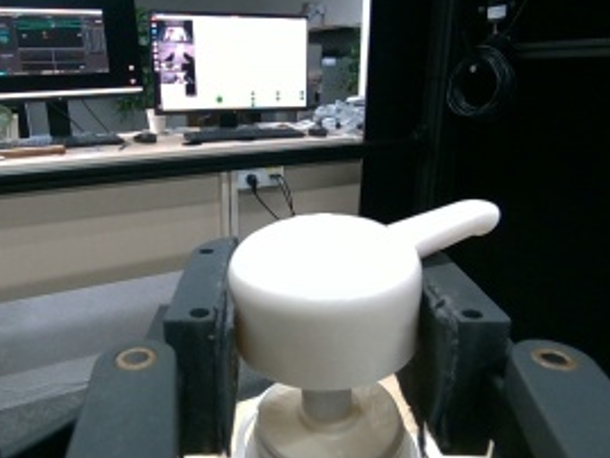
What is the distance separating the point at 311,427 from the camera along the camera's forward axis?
93 millimetres

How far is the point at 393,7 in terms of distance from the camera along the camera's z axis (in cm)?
127.8

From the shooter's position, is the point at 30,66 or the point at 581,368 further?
the point at 30,66

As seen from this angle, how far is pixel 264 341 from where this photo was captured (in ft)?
0.27

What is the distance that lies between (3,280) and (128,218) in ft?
1.38

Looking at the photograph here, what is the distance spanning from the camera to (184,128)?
1985mm

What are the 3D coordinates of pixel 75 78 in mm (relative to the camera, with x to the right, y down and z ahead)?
(-841, -553, 1764)

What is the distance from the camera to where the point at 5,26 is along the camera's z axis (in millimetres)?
1607

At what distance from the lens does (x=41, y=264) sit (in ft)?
4.91

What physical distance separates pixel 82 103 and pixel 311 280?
2.33m

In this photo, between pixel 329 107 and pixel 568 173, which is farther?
pixel 329 107

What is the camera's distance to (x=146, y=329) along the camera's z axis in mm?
2005

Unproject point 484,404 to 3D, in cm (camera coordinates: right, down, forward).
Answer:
(2.9, 2.8, 8.0)

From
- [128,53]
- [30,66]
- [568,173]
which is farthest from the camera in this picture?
[128,53]

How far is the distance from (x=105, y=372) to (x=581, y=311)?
1.34 m

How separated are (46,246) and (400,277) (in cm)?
163.2

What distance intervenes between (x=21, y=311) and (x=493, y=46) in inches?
82.67

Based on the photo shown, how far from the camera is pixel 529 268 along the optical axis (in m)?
1.30

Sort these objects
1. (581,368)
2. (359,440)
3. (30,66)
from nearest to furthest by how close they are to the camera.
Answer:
(581,368)
(359,440)
(30,66)

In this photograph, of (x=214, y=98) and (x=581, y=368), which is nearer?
(x=581, y=368)

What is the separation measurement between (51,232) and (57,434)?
1612mm

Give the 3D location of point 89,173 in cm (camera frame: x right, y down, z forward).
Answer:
(-45.1, -11.6, 100.3)

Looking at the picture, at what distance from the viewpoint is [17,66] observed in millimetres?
1654
